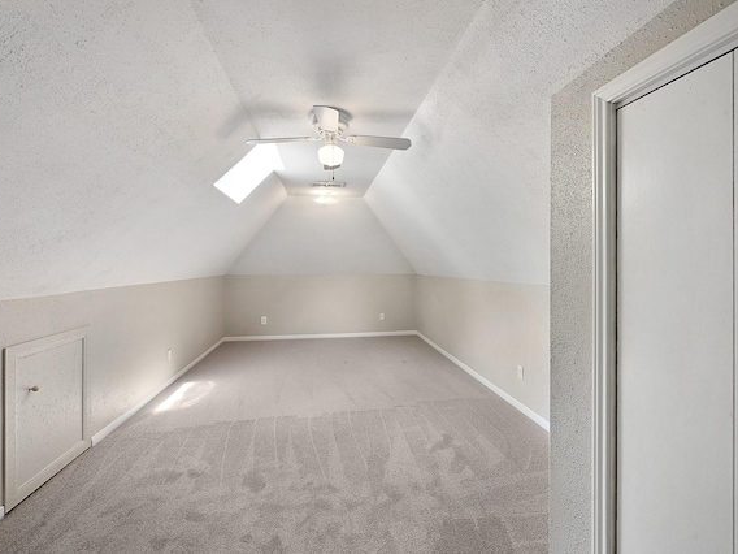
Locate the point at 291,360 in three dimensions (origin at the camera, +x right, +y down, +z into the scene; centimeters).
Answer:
(-103, 112, 444)

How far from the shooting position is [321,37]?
1.44 meters

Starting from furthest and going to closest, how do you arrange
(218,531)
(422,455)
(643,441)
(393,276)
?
(393,276) → (422,455) → (218,531) → (643,441)

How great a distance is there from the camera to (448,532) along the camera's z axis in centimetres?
154

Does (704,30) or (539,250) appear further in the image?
(539,250)

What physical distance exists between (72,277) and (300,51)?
1.93m

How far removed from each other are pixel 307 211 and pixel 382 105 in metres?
2.77

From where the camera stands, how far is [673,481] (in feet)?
2.58

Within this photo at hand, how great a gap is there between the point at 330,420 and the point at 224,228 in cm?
232

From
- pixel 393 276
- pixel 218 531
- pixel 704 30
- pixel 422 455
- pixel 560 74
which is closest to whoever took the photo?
pixel 704 30

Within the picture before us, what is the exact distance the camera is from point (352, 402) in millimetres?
3029

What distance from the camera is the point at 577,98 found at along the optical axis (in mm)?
1021

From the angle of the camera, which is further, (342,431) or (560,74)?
(342,431)

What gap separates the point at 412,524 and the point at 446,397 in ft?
5.33

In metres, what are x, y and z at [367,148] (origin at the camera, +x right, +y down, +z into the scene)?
(-0.01, -1.07, 2.77)

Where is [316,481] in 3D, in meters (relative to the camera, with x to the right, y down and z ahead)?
(-0.30, 1.18, 1.91)

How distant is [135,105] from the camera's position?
1.49 meters

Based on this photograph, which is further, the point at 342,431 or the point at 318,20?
the point at 342,431

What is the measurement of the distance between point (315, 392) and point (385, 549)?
6.43ft

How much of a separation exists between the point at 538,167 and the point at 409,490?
1861 mm

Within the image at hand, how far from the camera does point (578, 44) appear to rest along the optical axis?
43.3 inches

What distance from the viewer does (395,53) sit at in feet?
5.08

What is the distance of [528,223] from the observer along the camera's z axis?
6.85 ft
